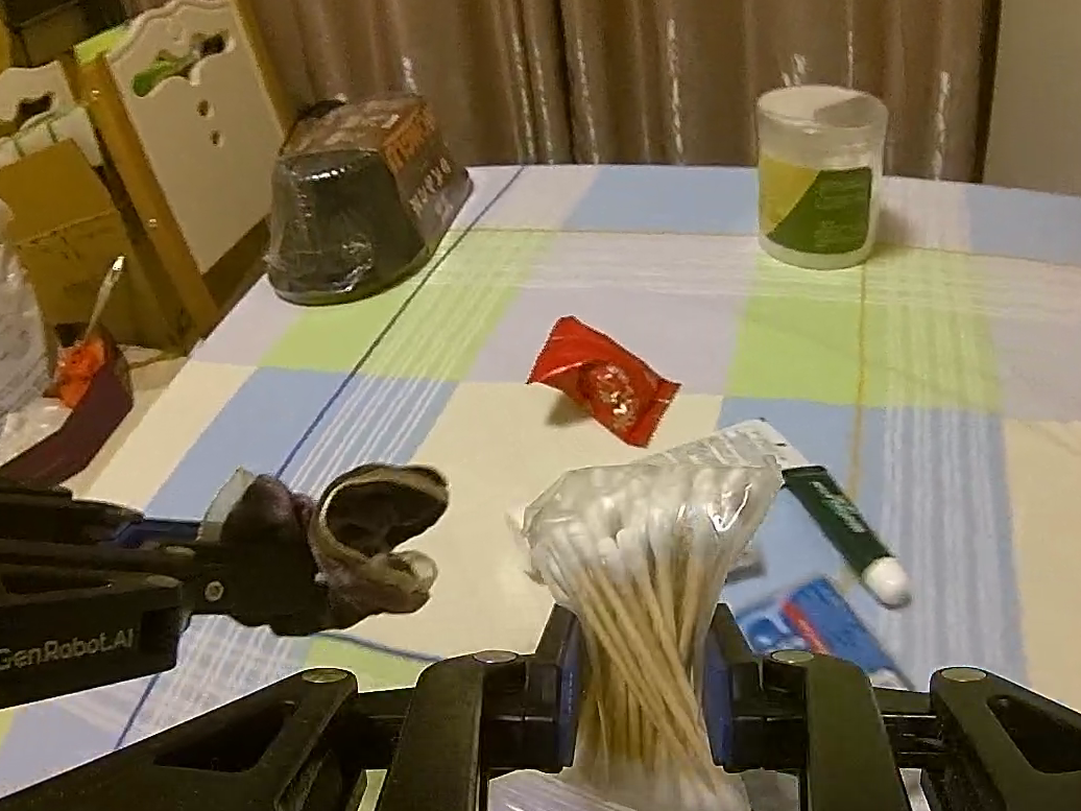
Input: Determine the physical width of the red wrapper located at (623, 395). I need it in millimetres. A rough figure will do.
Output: 35 mm
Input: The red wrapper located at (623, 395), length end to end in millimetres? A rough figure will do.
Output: 68 mm
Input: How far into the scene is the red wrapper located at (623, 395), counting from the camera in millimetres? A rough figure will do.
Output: 376 mm
